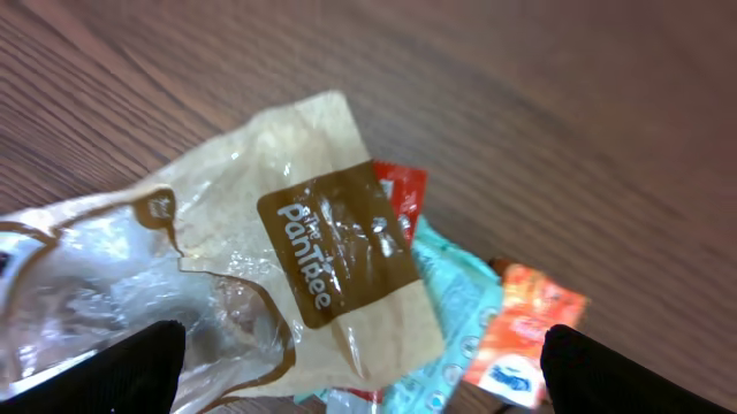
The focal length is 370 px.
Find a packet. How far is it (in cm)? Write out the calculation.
Pixel: (541, 305)
Edge pixels: (489, 391), (544, 273)
Size in pixels = sqrt((544 - 489)^2 + (391 - 273)^2) = 130 px
Physical size ≈ 7.5 cm
Distance from the camera = focal length * physical size / size in pixels = 370 * 7.5 / 130 = 21.3 cm
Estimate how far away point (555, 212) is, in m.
0.239
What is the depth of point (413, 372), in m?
0.206
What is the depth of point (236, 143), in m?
0.196
